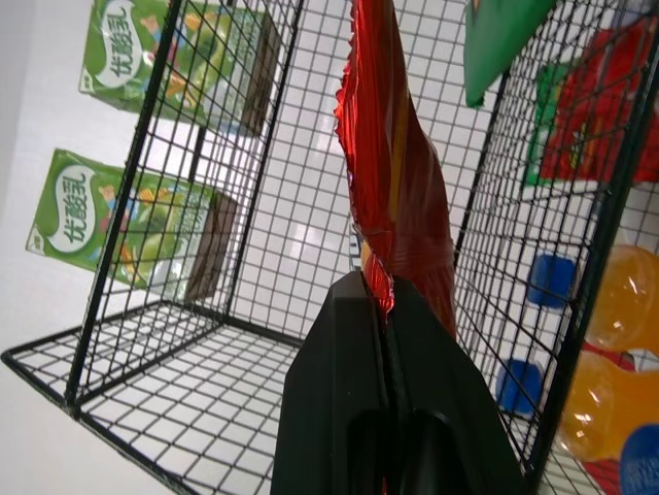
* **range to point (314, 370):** 6.7 cm.
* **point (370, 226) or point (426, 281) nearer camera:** Point (370, 226).
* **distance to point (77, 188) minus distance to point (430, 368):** 18.5 cm.
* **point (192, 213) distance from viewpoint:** 23.8 cm.
